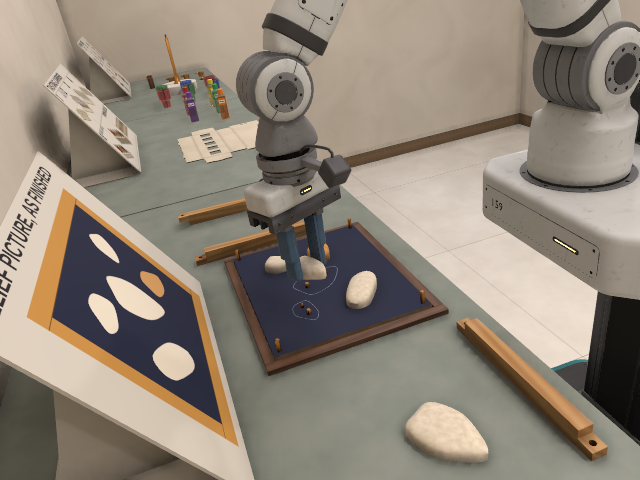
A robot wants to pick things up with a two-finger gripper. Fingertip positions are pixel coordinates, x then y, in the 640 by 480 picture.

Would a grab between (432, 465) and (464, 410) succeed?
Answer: Yes

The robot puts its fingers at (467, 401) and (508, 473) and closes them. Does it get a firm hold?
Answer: No

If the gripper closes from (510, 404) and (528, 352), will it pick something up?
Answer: Yes

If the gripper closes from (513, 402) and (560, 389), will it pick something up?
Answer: Yes

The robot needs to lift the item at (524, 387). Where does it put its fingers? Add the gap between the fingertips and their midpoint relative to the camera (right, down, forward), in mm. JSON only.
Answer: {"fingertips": [[482, 375], [559, 381]], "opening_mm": 78, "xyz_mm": [218, 151, 566]}

